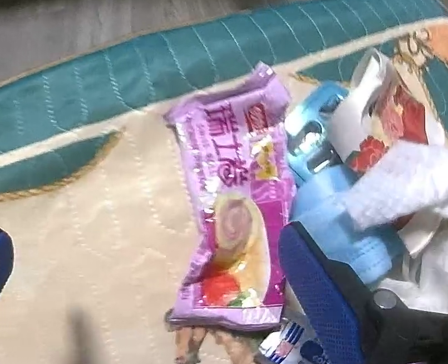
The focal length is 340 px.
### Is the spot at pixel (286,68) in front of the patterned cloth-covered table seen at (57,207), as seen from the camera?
No.

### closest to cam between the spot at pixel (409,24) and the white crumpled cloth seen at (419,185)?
white crumpled cloth seen at (419,185)

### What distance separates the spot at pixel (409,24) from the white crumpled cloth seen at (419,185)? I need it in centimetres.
15.7

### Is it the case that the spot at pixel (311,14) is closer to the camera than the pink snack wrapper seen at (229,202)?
No.

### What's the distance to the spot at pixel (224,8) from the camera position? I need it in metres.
0.519

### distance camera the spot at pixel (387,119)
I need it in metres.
0.150

